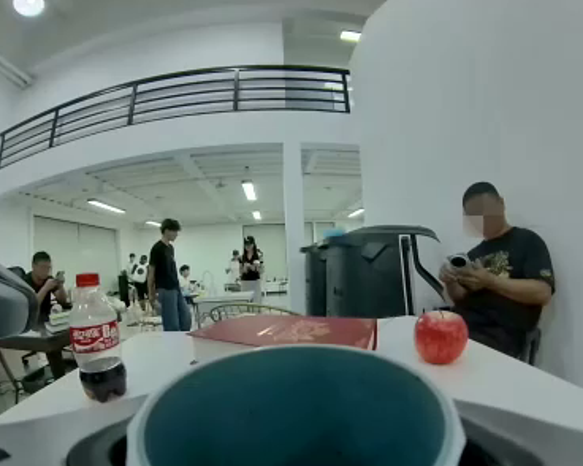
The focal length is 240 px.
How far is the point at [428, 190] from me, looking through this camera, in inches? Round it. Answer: Roughly 64 inches.
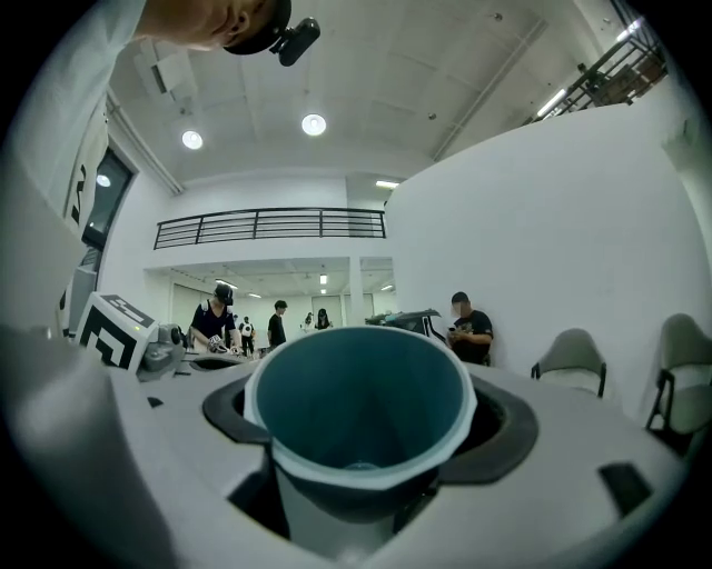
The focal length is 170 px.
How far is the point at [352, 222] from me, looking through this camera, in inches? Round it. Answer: Roughly 155 inches.
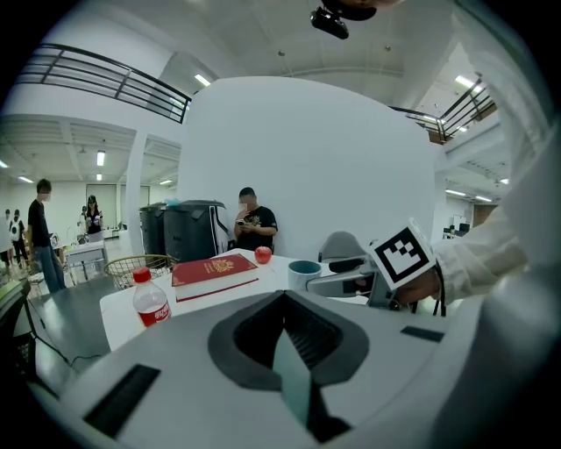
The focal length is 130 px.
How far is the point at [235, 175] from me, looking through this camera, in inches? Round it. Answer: Roughly 66 inches.
